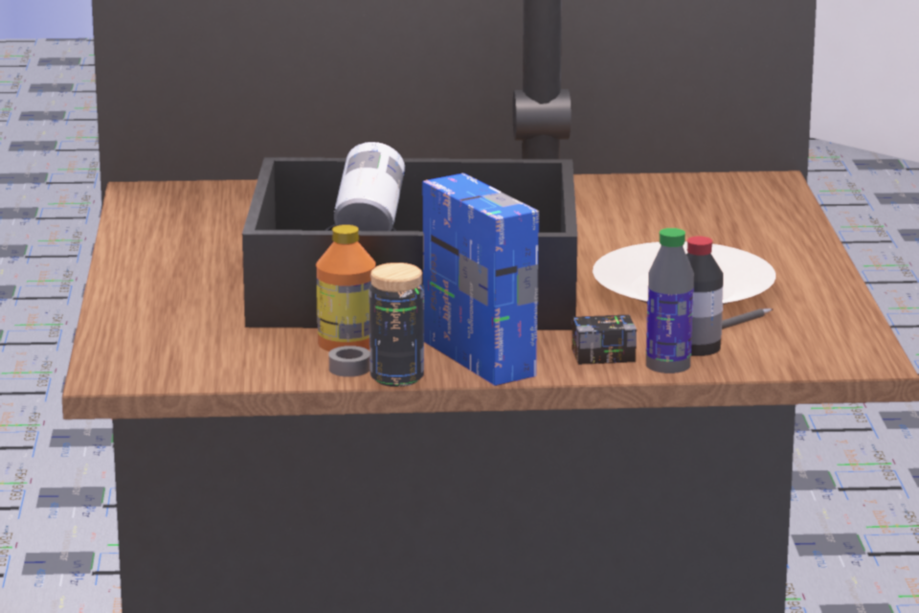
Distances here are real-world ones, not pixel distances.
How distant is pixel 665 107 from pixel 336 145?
467 mm

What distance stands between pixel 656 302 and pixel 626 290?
0.257 m

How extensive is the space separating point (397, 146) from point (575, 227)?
0.607m

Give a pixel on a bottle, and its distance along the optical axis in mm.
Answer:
(344, 292), 3065 mm

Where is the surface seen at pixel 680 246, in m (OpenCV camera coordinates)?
(0.252, -0.068, 2.999)

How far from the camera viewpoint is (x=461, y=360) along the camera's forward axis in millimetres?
3054

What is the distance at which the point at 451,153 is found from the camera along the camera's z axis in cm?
370.7

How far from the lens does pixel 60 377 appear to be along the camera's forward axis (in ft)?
17.194

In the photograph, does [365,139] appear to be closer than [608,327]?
No

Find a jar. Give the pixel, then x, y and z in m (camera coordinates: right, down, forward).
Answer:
(396, 325), at (-0.071, 0.021, 2.964)

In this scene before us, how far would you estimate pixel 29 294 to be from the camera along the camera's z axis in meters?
5.680

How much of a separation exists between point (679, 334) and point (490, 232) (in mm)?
259

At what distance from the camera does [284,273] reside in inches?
123.79

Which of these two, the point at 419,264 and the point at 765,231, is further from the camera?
the point at 765,231

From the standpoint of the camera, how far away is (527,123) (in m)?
3.547

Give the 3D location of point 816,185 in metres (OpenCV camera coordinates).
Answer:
(0.868, -0.295, 6.393)

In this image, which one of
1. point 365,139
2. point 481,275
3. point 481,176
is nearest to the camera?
point 481,275

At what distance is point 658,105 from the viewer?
3700 mm

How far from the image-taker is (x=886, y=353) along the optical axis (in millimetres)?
3095
